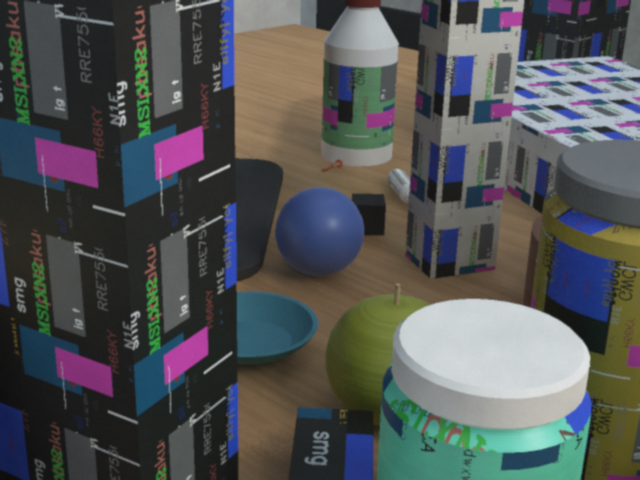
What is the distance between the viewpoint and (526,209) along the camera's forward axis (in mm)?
739

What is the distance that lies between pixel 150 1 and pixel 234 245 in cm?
9.5

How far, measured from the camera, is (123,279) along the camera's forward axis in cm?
28.1

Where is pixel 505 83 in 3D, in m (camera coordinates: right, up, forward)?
(0.112, 0.095, 0.583)

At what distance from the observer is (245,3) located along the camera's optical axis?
4.334ft

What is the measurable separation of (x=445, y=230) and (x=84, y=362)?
1.133 ft

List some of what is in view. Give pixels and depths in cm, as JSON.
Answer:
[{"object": "cube", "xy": [371, 212], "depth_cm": 67.7}, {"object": "ball", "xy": [319, 231], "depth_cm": 58.7}]

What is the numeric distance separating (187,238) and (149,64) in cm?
5.9

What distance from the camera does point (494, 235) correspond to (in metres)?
0.624

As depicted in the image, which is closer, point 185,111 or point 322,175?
point 185,111

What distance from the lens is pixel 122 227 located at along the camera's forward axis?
27.4 centimetres

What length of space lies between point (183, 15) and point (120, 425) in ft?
0.421

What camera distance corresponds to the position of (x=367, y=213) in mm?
678

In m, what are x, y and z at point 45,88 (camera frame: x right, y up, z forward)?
(-0.077, 0.043, 0.271)

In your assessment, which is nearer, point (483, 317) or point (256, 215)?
point (483, 317)

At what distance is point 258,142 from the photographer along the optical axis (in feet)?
2.874

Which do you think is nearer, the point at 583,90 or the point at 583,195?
the point at 583,195

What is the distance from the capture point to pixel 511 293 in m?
0.605
